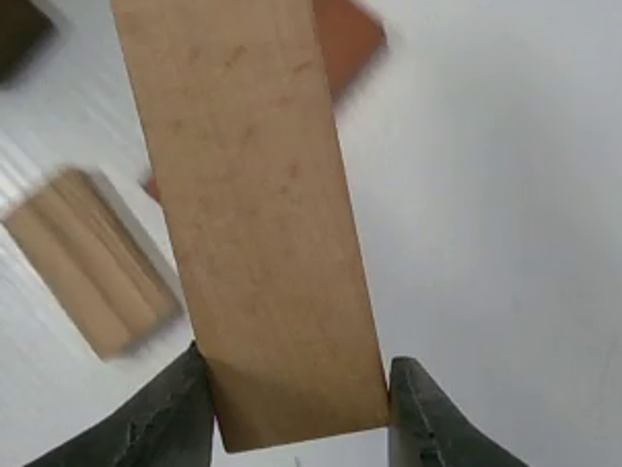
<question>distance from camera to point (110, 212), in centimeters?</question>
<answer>~28.0 cm.</answer>
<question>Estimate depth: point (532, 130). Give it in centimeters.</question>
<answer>~27.6 cm.</answer>
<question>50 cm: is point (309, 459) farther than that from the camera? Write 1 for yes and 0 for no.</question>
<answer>0</answer>
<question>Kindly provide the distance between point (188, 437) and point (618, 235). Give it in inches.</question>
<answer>~7.8 in.</answer>
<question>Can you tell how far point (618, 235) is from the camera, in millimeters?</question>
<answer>~272 mm.</answer>
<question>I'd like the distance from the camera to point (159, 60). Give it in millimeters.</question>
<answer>~124 mm.</answer>
